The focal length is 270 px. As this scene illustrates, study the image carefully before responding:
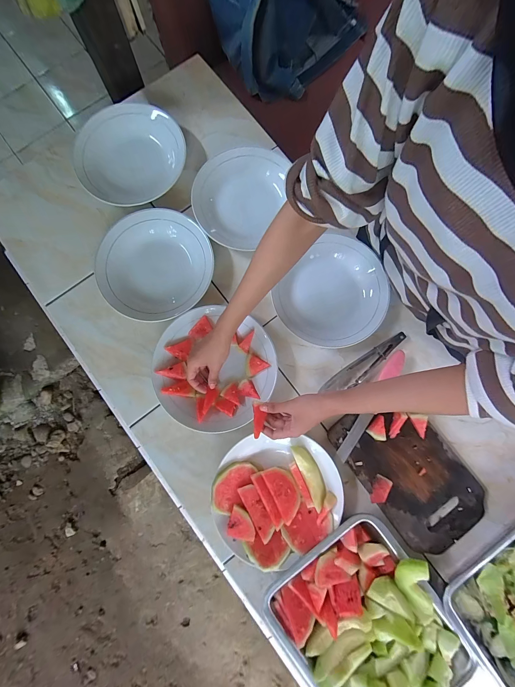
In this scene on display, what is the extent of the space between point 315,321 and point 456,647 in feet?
1.883

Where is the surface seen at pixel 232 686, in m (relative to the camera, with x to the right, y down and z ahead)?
(-0.113, 1.509, 1.252)

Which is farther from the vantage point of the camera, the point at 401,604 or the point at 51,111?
the point at 51,111

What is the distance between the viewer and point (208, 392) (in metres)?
0.507

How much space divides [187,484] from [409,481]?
0.409 metres

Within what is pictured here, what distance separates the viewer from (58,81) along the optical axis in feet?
4.267

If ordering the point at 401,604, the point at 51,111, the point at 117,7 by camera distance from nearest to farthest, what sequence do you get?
the point at 401,604 → the point at 117,7 → the point at 51,111

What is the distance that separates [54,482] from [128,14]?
171.4 cm

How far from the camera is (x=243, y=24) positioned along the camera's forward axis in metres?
0.804

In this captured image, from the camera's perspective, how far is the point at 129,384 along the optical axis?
1.756 feet

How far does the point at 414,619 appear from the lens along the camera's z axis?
0.460m

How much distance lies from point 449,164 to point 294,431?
0.363m

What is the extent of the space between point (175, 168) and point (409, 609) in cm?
92.2

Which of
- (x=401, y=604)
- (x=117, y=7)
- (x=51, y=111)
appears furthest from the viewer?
(x=51, y=111)

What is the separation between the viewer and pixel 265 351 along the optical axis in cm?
51.9

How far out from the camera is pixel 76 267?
55.7 centimetres

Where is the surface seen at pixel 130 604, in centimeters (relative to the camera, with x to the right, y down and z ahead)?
(-58.4, 119.5, 128.7)

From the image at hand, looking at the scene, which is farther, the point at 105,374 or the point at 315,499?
the point at 105,374

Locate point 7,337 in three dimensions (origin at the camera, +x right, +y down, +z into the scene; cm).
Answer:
(-123.5, -3.0, 134.7)

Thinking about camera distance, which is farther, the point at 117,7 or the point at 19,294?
the point at 19,294

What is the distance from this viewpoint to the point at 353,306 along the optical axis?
544 millimetres

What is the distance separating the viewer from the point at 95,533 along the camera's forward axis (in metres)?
1.315

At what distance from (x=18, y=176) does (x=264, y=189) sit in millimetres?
534
